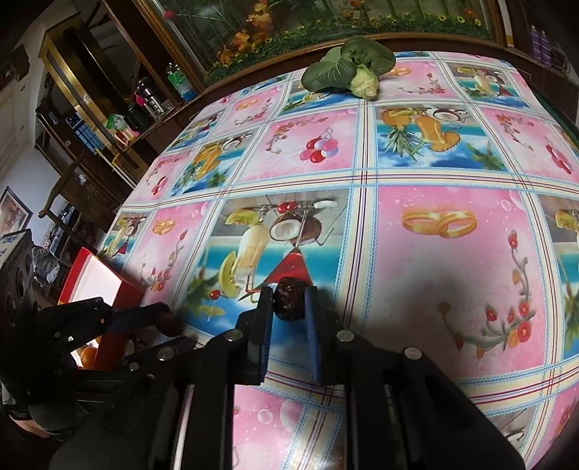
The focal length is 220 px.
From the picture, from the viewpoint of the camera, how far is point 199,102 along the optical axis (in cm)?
114.4

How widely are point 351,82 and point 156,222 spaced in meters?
0.32

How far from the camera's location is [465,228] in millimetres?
108

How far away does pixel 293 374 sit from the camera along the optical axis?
106 mm

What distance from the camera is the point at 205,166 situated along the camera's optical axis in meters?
0.30

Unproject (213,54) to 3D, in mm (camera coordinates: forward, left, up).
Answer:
(946, 445, 1115)

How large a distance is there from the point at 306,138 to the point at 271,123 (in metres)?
0.10

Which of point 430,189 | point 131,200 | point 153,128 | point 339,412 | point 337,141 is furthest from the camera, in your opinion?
point 153,128

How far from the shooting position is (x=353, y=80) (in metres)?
0.22

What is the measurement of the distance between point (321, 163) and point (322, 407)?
0.615ft

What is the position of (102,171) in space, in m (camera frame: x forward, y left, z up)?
(1.688, 1.969, 0.715)

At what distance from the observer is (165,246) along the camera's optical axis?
226 mm

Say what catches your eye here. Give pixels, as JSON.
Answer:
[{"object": "orange fruit", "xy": [88, 356]}]

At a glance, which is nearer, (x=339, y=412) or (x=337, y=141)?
(x=339, y=412)

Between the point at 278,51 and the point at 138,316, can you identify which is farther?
the point at 278,51

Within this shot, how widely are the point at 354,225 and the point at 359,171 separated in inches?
2.14

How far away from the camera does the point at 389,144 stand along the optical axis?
0.17m

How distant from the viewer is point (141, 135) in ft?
4.27
